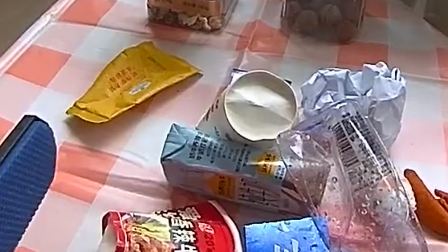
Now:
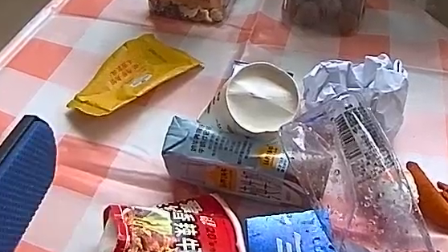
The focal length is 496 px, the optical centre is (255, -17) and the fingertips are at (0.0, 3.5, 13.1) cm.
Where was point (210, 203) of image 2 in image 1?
[208, 210]
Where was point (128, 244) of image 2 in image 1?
[126, 250]
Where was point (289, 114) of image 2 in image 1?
[287, 122]
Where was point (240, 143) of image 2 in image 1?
[238, 150]
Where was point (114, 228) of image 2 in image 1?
[113, 234]
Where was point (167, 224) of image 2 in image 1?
[165, 231]
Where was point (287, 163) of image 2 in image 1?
[284, 170]
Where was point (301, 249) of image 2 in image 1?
out of view
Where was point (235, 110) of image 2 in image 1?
[233, 118]
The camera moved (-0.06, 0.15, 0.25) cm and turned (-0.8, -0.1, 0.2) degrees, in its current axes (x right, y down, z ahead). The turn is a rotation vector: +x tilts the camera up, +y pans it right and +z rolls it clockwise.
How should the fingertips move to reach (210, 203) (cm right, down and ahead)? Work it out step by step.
Match in image 1: (208, 210)
Lens distortion: too large to triangulate
Depth ≈ 33.1 cm
Right of the camera ≈ -3.2 cm
Down from the camera ≈ 15.9 cm
From the fingertips = (right, down, depth) − fingertips = (-3.2, 15.9, 33.1) − (0.0, 3.5, 13.1) = (-3.2, 12.4, 20.0) cm
Between the fingers? no
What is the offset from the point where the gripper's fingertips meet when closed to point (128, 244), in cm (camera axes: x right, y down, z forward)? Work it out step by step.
Match in image 1: (126, 250)
Lens distortion: too large to triangulate
Depth ≈ 25.2 cm
Right of the camera ≈ -7.4 cm
Down from the camera ≈ 15.1 cm
From the fingertips = (right, down, depth) − fingertips = (-7.4, 15.1, 25.2) − (0.0, 3.5, 13.1) = (-7.4, 11.6, 12.1) cm
Between the fingers? no
